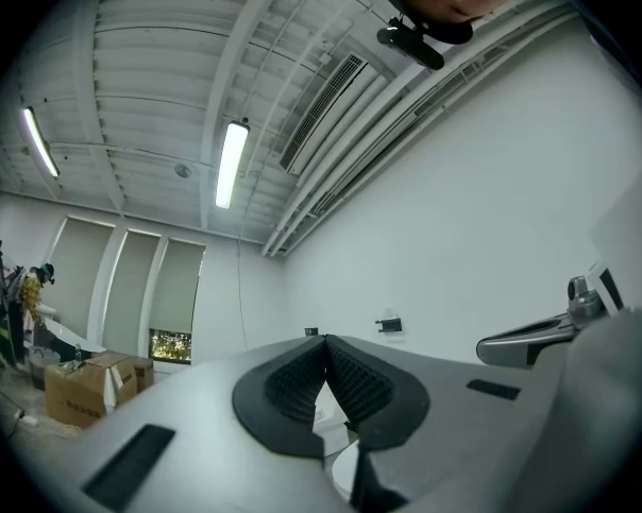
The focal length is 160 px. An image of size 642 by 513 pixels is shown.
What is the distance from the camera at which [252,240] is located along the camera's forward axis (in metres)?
2.95

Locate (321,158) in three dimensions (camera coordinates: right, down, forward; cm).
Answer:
(0.3, -101.7, 151.6)

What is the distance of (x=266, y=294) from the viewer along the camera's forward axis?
9.437ft

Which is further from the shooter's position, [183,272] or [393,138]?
[183,272]

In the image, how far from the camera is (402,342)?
3.294 feet

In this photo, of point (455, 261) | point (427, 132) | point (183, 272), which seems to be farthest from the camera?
point (183, 272)

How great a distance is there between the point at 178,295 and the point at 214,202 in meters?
1.60

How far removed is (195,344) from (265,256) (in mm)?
2030

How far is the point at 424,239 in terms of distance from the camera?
103.6 cm

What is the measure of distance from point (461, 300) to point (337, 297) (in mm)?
1196

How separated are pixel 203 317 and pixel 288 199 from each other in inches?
90.58

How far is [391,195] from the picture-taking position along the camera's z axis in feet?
4.47

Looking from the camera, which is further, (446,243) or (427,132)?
(427,132)

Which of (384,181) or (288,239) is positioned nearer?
(384,181)

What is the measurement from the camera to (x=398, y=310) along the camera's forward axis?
110.1cm

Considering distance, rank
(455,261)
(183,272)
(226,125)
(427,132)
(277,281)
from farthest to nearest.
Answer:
1. (277,281)
2. (183,272)
3. (226,125)
4. (427,132)
5. (455,261)

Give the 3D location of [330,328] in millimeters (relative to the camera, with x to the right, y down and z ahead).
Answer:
(101, 823, 1721)

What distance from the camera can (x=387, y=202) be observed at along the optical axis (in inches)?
54.85

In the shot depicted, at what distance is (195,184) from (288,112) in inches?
64.37

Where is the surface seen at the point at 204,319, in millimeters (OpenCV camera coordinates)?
(-1843, 987, 2120)

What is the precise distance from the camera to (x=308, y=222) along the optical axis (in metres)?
2.67

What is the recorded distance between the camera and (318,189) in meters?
1.80

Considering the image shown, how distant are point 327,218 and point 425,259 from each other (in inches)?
59.28
